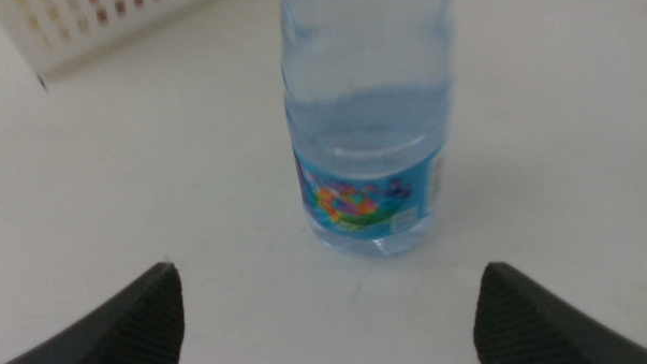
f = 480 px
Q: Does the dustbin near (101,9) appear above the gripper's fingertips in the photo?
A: Yes
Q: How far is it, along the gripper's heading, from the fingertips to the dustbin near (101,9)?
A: 11.3 in
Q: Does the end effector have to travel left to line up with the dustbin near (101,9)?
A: Yes
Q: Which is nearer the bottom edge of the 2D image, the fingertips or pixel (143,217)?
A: The fingertips
